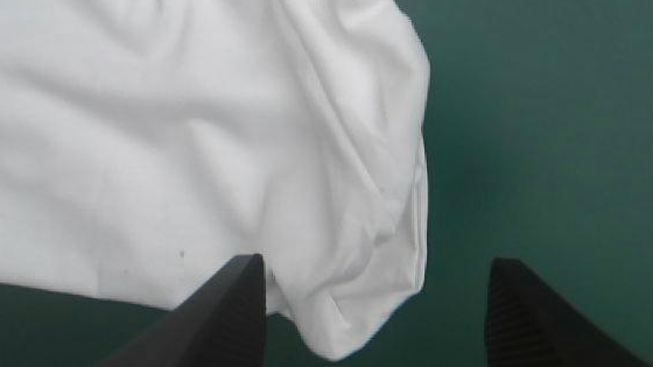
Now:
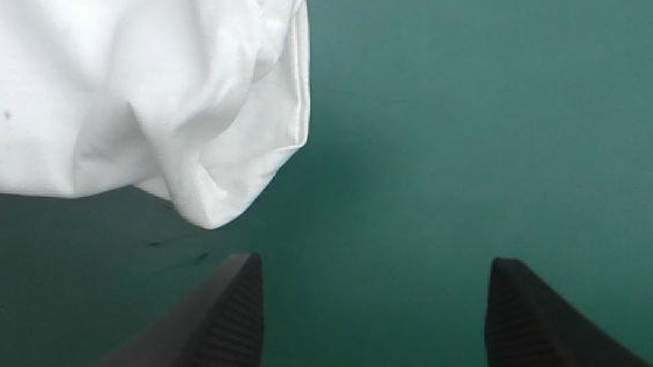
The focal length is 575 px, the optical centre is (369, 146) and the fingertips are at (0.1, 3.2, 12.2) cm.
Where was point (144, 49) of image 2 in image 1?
[287, 212]
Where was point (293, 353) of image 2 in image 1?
out of view
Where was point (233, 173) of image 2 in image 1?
[357, 308]
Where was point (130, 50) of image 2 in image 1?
[276, 211]
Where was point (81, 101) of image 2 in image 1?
[239, 244]
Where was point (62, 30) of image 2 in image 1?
[226, 189]
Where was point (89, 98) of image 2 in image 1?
[245, 243]
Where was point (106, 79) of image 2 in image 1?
[259, 230]
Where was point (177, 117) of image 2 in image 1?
[308, 287]
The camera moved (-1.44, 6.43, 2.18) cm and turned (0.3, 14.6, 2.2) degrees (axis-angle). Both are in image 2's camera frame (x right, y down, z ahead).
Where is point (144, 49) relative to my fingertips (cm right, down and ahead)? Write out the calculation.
In image 1: (287, 212)
Lens distortion: small
Without the rotation = (287, 212) rotated by (-0.3, -14.6, -2.2) degrees = (131, 226)
Shift in y = 226 - 49 = 177 px
Pixels from centre = 226 - 146 = 80 px
Depth = (focal length · move down - pixels from centre · move ahead) / shift = (575 · 6.43 - 80 · 2.18) / 177 = (3697.25 - 174.4) / 177 = 3522.85 / 177 = 19.9 cm
Right of the camera = (x - centre x) · depth / focal length = (144 - 369) · 19.9 / 575 = -7.8 cm
Down from the camera = (y - centre y) · depth / focal length = (49 - 146) · 19.9 / 575 = -3.4 cm
Offset = (right, down, depth) - fingertips = (-7.8, -3.4, 19.9) - (0.1, 3.2, 12.2) = (-7.9, -6.6, 7.7) cm
Would closing now pinch that exact spot? no
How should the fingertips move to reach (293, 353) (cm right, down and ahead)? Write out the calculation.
In image 1: out of view, so can't triangulate
Depth by eye ≈ 24.1 cm
Right of the camera = (x - centre x) · depth / focal length = (293 - 369) · 24.1 / 575 = -3.2 cm
Down from the camera = (y - centre y) · depth / focal length = (353 - 146) · 24.1 / 575 = 8.7 cm
Offset = (right, down, depth) - fingertips = (-3.2, 8.7, 24.1) - (0.1, 3.2, 12.2) = (-3.3, 5.5, 11.9) cm
Would closing now pinch that exact spot? no
